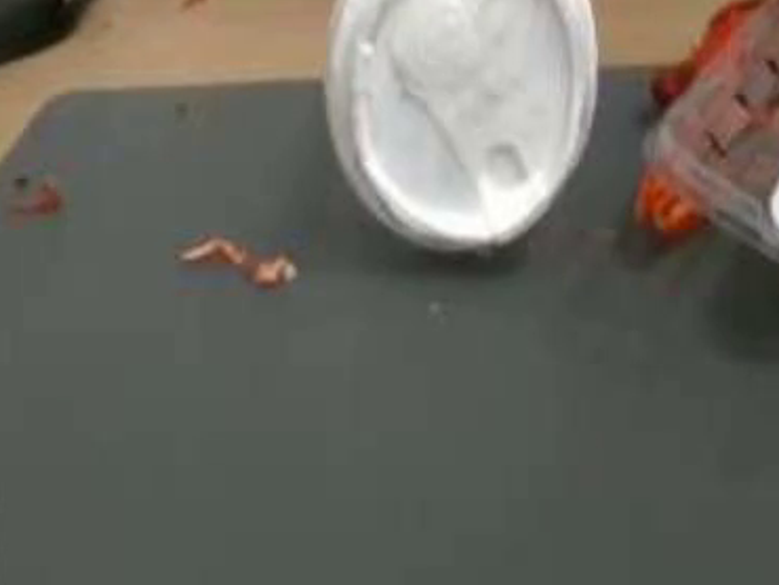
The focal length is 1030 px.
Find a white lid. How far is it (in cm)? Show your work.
Position in the image: (464, 62)
Edges: (332, 51), (595, 84)
Size in the image = √((595 − 332)² + (84 − 51)²) = 265 px
Real size ≈ 8.2 cm
Distance from the camera = focal length × real size ÷ size in the image = 1030 × 8.2 ÷ 265 = 31.9 cm
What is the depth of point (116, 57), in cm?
56.5
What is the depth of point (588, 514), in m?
0.251
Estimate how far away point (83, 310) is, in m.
0.347
